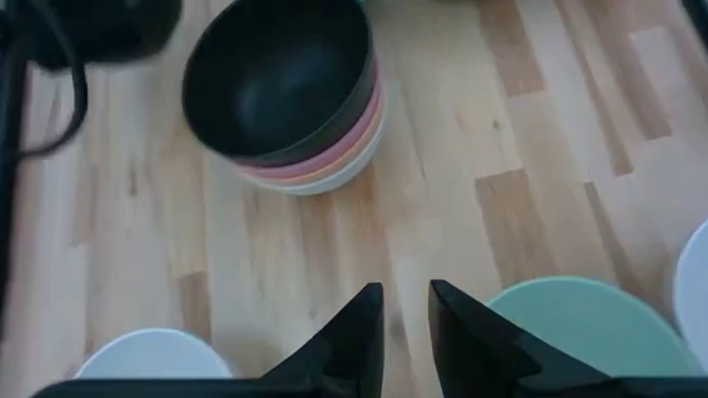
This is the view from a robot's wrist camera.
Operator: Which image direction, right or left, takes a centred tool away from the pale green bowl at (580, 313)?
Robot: left
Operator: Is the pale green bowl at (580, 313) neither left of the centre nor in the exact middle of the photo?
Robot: yes
